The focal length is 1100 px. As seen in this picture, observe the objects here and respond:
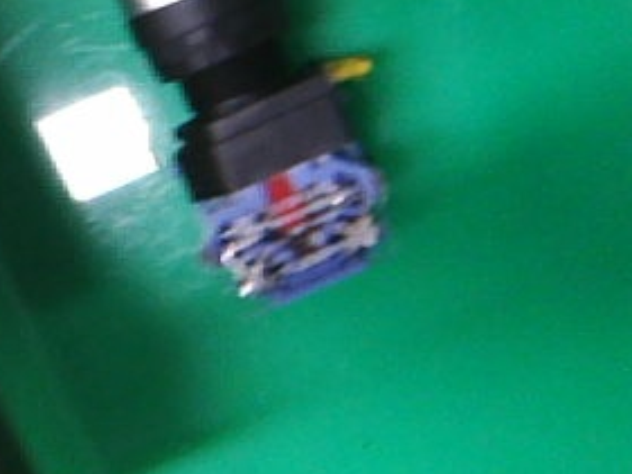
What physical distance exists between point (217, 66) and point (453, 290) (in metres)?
0.07

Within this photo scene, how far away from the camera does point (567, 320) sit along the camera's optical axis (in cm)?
23.6

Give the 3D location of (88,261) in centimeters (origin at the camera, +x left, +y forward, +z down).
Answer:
(4.6, 22.8, 0.5)

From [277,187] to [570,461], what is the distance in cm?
9.3

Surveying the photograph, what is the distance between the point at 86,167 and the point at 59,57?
2.2 centimetres

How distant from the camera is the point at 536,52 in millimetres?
227

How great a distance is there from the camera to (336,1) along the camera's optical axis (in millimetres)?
221

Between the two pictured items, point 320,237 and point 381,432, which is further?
point 381,432

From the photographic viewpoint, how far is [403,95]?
225mm

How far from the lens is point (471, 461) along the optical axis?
0.787 ft

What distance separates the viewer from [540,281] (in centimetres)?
23.4

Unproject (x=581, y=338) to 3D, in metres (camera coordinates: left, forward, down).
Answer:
(-0.058, 0.237, 0.022)

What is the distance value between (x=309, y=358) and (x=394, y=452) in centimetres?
2.9

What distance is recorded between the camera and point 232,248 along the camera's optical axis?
0.702 ft

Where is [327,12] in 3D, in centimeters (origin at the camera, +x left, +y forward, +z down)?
(-0.2, 22.1, -4.5)

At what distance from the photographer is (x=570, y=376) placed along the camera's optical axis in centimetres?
23.8

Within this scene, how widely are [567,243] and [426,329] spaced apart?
0.117ft

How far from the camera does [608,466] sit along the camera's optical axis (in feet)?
0.80

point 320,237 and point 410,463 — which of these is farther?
point 410,463

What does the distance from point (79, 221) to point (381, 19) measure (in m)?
0.07
